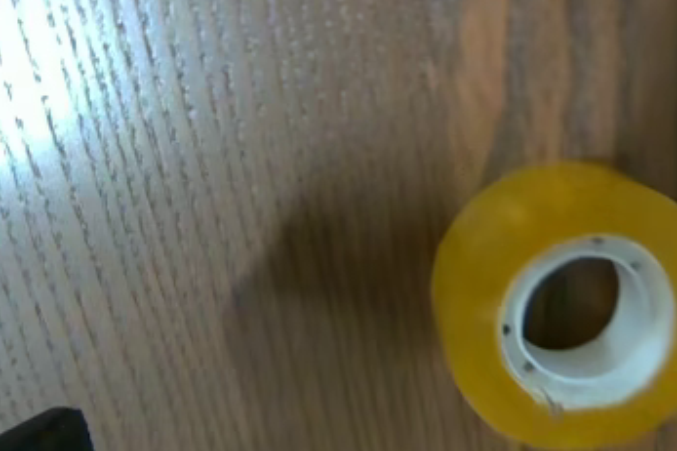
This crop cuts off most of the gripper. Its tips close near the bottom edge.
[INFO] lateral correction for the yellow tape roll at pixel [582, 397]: right
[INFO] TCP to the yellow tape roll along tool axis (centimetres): 2.6
